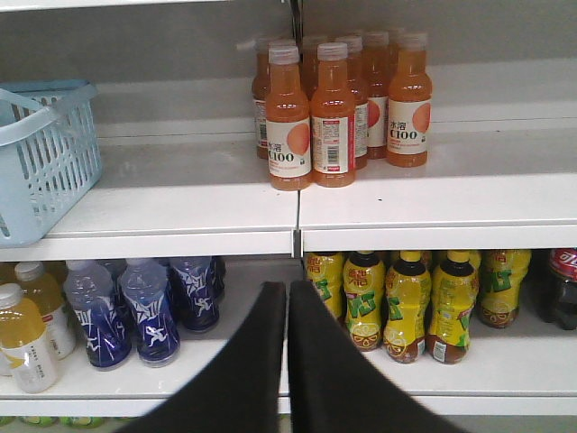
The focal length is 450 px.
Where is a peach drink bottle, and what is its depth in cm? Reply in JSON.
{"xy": [334, 104], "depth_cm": 60.4}
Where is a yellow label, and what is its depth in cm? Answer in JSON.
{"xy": [323, 268], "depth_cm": 72.8}
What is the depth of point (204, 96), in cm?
83.4
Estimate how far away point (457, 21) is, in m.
0.760
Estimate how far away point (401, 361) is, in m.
0.726
